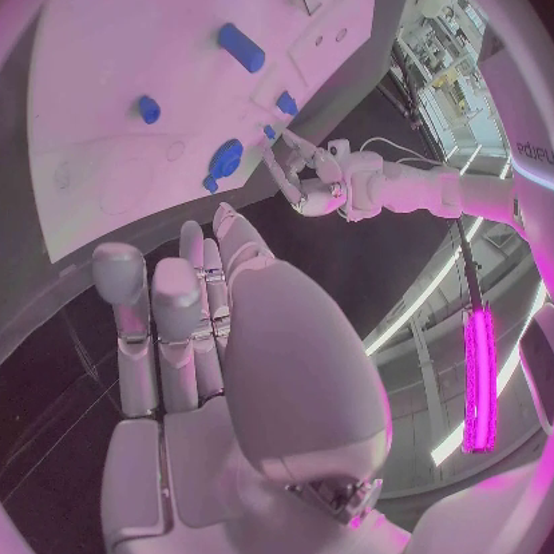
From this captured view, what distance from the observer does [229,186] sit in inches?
15.01

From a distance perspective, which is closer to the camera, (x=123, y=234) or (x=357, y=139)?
(x=123, y=234)

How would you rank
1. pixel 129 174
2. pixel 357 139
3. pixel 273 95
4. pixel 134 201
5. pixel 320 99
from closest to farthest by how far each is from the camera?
pixel 129 174 < pixel 134 201 < pixel 273 95 < pixel 320 99 < pixel 357 139

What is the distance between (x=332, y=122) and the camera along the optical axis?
567 mm

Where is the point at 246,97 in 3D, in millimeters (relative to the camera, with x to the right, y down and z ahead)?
(-33, -180, 181)

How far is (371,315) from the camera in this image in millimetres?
1097

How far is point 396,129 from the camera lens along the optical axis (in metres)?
0.576

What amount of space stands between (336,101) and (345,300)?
0.872m

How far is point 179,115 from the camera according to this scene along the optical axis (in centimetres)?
13.2

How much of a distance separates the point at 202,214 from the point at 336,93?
1.359 feet

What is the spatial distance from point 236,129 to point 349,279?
95.9 cm

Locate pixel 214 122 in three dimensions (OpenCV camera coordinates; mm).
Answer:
(-71, -151, 180)

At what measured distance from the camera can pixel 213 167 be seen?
0.791 feet

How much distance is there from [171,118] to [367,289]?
113.9 cm

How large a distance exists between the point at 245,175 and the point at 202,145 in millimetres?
211

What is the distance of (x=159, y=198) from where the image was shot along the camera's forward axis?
0.205 meters

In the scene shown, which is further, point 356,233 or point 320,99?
point 356,233

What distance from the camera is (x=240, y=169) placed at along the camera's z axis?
0.346 meters

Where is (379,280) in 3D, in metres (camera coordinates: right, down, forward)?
(0.626, 0.013, 1.012)

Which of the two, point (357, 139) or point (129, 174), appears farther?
point (357, 139)

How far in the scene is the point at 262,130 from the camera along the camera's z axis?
28.1 cm

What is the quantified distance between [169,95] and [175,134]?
47 mm

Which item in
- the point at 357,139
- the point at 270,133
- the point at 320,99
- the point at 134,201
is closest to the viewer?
the point at 134,201
